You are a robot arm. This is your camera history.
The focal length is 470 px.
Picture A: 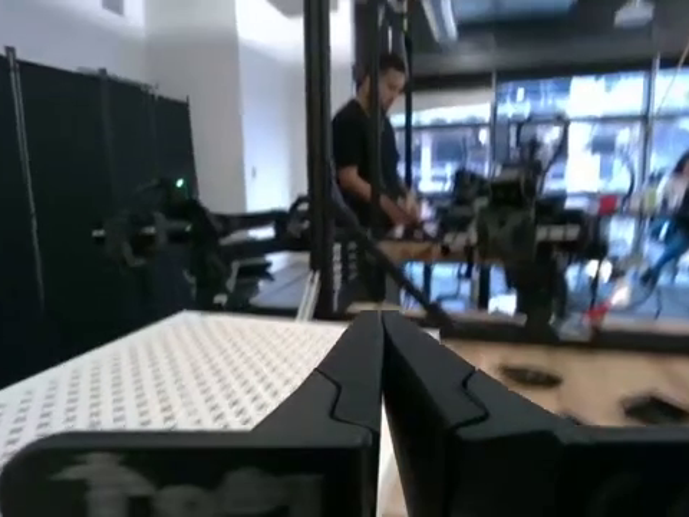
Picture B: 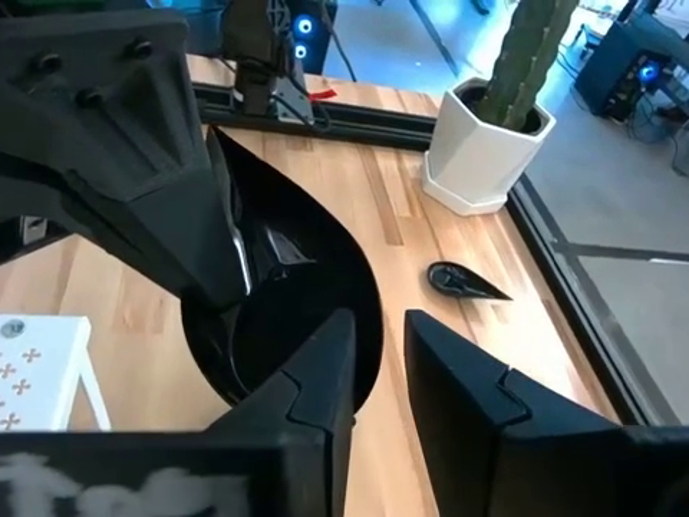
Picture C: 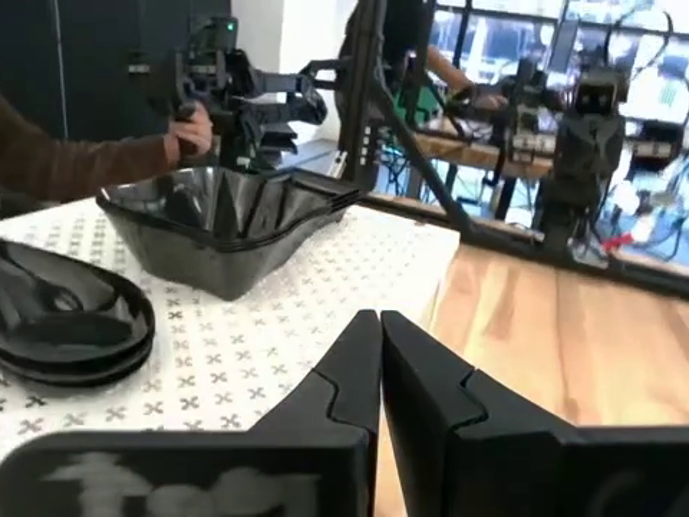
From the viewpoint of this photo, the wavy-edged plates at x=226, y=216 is 0.28m away.
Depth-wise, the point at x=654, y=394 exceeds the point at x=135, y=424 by 0.32m.
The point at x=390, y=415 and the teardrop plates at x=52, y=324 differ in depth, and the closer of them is the point at x=390, y=415.
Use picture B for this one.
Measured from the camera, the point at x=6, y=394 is 0.21m away.
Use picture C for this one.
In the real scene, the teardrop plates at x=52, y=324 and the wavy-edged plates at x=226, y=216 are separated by 0.14m, point to point.
